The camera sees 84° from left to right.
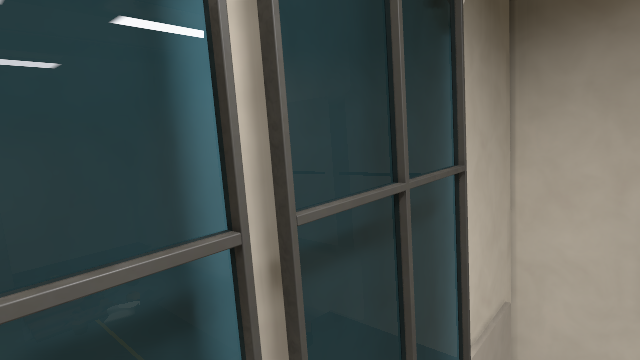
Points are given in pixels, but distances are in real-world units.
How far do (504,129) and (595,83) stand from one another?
26.81 inches

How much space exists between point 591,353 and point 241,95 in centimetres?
354.9

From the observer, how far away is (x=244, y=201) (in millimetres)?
828

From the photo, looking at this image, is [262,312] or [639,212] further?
[639,212]

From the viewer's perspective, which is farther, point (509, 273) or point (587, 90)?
point (509, 273)

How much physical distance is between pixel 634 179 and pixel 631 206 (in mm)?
203

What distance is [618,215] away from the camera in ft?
8.895

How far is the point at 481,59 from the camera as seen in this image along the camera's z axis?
8.316ft

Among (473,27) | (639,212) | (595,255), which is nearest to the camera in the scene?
(473,27)

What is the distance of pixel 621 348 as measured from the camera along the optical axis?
2.814 meters

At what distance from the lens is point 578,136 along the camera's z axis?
2807mm

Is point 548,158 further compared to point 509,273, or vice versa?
point 509,273

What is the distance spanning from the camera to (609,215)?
9.014ft

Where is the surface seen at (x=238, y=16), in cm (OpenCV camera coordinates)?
(-23.3, -46.8, 102.4)

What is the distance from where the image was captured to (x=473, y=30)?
2.402 m

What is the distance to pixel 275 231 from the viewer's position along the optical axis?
1.152 meters

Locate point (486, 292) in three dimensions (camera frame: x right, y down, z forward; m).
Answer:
(1.292, 0.873, 2.774)

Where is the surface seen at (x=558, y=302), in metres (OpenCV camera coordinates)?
(2.043, 1.049, 3.062)

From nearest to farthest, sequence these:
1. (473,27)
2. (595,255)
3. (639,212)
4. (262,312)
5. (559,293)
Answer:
(262,312)
(473,27)
(639,212)
(595,255)
(559,293)

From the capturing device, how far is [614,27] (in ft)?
8.453

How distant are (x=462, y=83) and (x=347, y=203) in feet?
3.562

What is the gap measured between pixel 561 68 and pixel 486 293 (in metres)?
1.864

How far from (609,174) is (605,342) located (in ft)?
4.476
